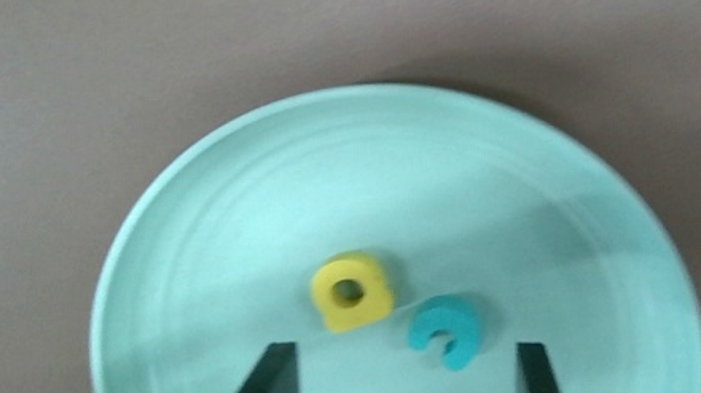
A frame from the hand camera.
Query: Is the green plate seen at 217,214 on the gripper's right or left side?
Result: Confirmed: left.
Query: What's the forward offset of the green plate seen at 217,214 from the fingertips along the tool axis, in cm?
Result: Roughly 3cm.
